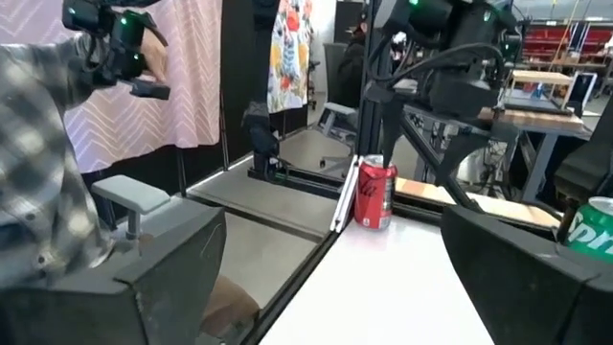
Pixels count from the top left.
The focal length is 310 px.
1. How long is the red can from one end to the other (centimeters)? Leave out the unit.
12.6
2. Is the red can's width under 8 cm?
Yes
